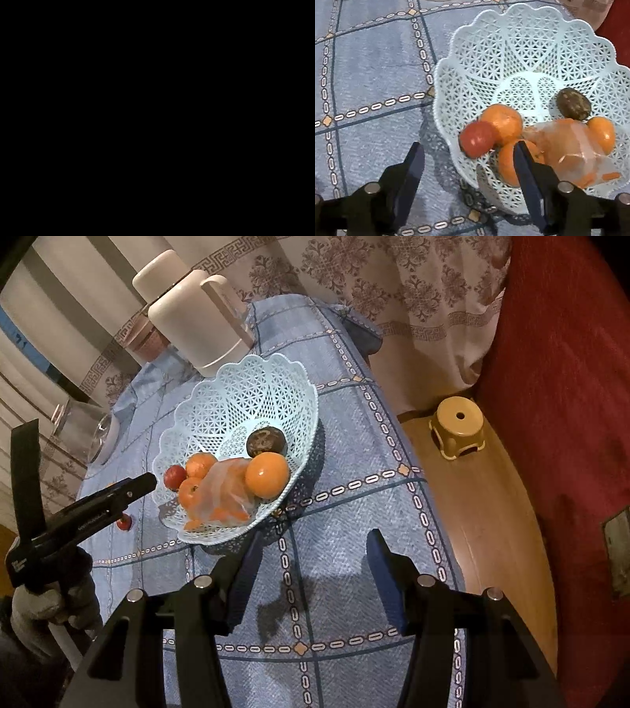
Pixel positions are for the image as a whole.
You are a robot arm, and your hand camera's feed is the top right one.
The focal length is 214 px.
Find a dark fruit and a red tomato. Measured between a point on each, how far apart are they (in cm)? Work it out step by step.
Dark fruit: at (573, 102), depth: about 19.9 cm
Red tomato: at (478, 138), depth: about 15.8 cm
Difference in the image plane: about 10.2 cm
Depth difference = 19.9 - 15.8 = 4.1 cm
Straight-line distance = sqrt(difference in the image plane^2 + depth difference^2) = sqrt(10.2^2 + 4.1^2) = 11.0 cm
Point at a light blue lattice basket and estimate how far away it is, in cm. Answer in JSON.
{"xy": [540, 43], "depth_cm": 24.0}
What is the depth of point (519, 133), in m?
0.176
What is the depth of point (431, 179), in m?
0.181
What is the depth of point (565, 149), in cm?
15.2
